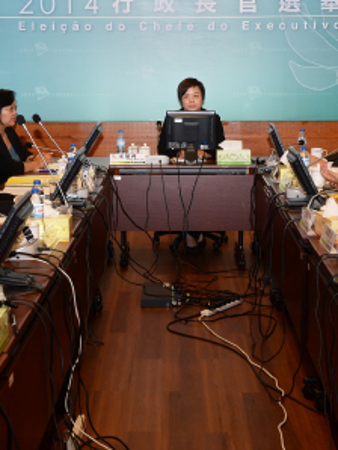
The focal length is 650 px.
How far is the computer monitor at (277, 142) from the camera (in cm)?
405.1
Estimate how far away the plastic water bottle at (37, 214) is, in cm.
259.7
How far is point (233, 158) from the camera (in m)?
4.641
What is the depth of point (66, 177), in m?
3.056
